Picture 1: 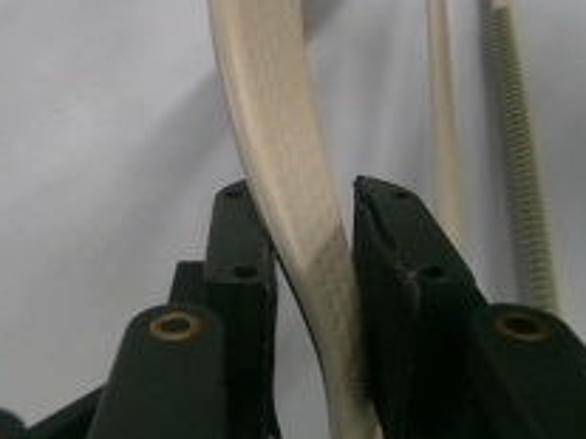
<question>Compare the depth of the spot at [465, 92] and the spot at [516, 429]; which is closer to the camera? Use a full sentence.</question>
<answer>In the depth comparison of the spot at [465, 92] and the spot at [516, 429], the closer one is the spot at [516, 429].</answer>
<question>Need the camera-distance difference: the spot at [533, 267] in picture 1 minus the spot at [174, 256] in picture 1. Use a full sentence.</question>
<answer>The depth of the spot at [533, 267] in picture 1 exceeds that of the spot at [174, 256] in picture 1 by 3.8 cm.</answer>
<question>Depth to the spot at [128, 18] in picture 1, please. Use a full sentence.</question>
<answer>The range from the camera to the spot at [128, 18] in picture 1 is 15.7 cm.</answer>
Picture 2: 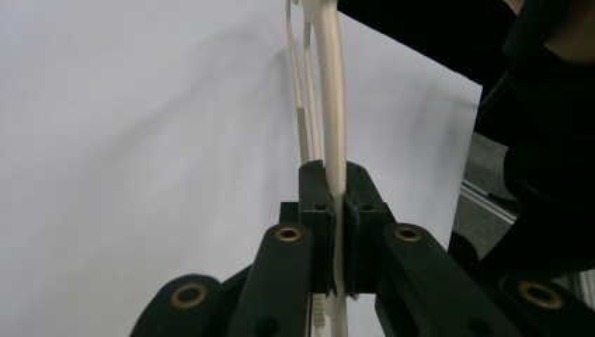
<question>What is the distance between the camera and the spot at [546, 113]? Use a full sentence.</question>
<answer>In this image, the depth of the spot at [546, 113] is roughly 24.7 cm.</answer>
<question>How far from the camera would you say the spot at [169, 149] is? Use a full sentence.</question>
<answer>As far as I can tell, the spot at [169, 149] is 21.5 cm from the camera.</answer>
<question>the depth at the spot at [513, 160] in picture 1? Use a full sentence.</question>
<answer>The camera sees the spot at [513, 160] in picture 1 at a depth of 18.6 cm.</answer>
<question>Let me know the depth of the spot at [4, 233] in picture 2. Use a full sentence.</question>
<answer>The depth of the spot at [4, 233] in picture 2 is 15.9 cm.</answer>
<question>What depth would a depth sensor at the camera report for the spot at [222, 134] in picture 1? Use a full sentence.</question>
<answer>The spot at [222, 134] in picture 1 lies at roughly 15.3 cm from the camera.</answer>
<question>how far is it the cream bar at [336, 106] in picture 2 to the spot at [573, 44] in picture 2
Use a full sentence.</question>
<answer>In the real scene, the cream bar at [336, 106] in picture 2 and the spot at [573, 44] in picture 2 are separated by 23.3 cm, point to point.</answer>
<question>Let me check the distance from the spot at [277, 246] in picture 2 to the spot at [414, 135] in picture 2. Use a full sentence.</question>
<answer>Taking depth into account, the spot at [277, 246] in picture 2 and the spot at [414, 135] in picture 2 are 26.2 cm apart.</answer>
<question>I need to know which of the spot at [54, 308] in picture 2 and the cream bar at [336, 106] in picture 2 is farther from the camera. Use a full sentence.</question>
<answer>In terms of distance to the camera, between the spot at [54, 308] in picture 2 and the cream bar at [336, 106] in picture 2 the larger belongs to the spot at [54, 308] in picture 2.</answer>
